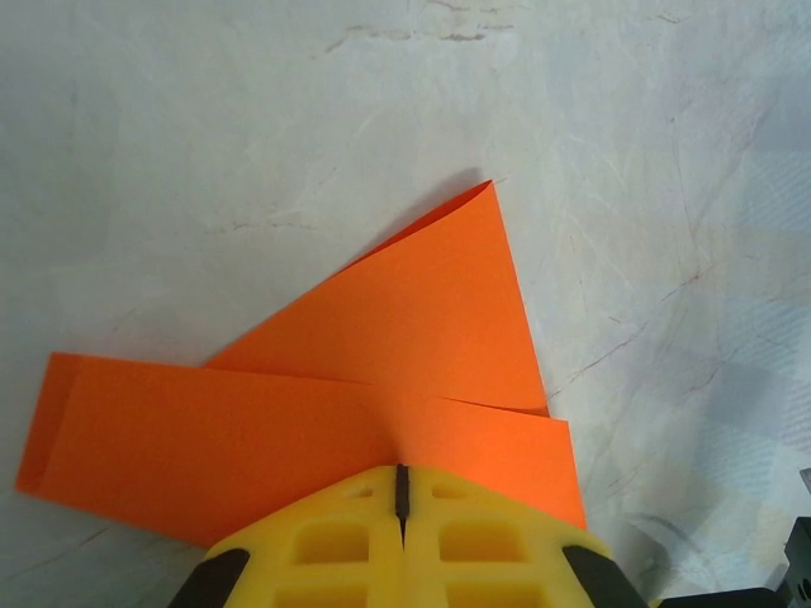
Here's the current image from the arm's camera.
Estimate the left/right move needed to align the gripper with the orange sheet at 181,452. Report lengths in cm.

3.0 cm left.

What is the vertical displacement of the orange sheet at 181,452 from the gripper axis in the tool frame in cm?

2.6 cm up.

